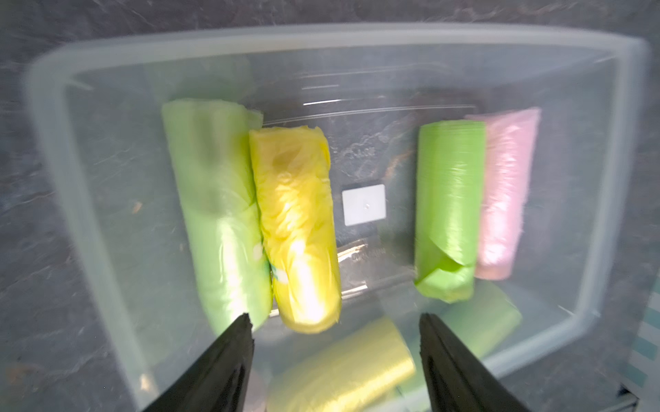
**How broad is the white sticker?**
In reality, the white sticker is 4.0 centimeters wide.

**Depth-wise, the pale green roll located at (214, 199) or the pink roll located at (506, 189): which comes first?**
Measured from the camera, the closer of the pale green roll located at (214, 199) and the pink roll located at (506, 189) is the pale green roll.

